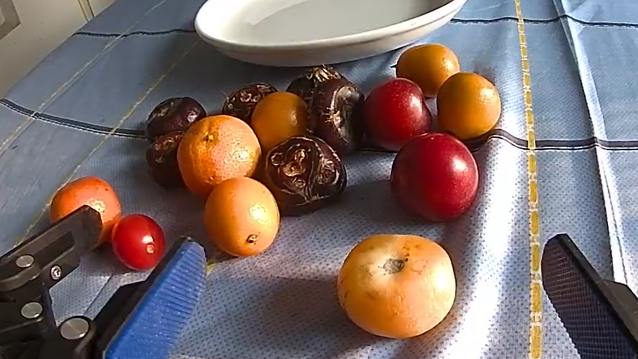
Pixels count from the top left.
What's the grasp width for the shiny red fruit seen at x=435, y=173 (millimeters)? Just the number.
40
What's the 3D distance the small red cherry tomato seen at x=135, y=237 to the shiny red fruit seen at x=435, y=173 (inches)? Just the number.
5.8
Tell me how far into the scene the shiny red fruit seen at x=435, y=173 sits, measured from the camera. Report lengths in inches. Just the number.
7.1
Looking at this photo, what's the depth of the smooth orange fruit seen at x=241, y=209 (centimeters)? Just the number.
17.4
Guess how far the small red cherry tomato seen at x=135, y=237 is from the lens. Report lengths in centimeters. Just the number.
17.5
